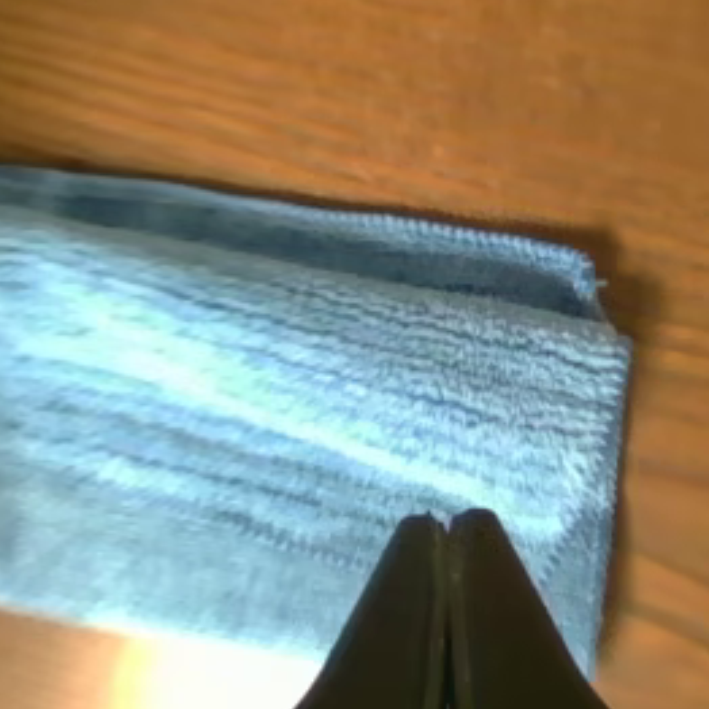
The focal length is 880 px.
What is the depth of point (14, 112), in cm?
24.3
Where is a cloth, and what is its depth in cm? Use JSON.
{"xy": [85, 399], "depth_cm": 23.9}
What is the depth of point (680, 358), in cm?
21.7
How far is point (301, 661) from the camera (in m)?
0.235
